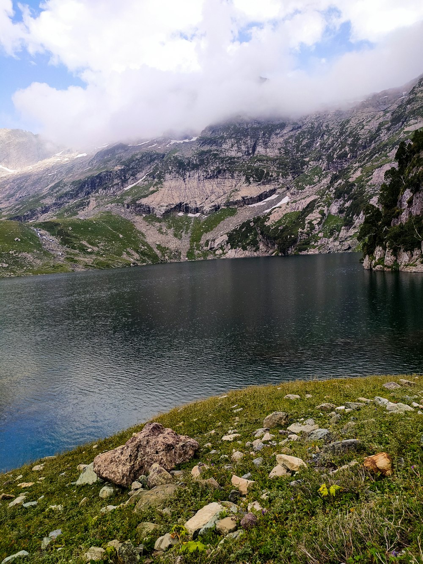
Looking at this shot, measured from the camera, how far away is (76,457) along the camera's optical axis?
23266 mm

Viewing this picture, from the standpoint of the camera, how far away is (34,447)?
31672 millimetres

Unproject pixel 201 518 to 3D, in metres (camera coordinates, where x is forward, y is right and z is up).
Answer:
(9.95, -0.34, -8.17)

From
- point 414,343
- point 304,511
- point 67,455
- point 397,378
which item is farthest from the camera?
point 414,343

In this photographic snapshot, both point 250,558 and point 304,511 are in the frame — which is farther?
point 304,511

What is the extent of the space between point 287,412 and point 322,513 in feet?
43.2

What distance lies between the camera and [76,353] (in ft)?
197

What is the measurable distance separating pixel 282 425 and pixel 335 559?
42.6ft

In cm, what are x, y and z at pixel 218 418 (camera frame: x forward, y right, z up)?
(2456, 56, -1162)

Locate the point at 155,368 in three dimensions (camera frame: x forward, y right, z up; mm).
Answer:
(50031, -9741, -15070)

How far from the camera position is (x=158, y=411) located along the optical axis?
120ft

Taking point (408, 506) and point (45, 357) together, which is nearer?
point (408, 506)

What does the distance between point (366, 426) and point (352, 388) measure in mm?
13622

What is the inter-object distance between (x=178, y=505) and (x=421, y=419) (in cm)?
1195

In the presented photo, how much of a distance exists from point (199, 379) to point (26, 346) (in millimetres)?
45674

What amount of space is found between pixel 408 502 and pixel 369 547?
2.27m

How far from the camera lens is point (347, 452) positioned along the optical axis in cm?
1188

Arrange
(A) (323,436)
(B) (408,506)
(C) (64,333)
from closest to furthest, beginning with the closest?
(B) (408,506) → (A) (323,436) → (C) (64,333)

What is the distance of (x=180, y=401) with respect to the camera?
127 ft

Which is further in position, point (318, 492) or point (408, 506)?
point (318, 492)

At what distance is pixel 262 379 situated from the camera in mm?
42125

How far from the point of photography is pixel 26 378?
5000cm

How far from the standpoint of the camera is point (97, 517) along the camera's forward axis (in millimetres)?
11867
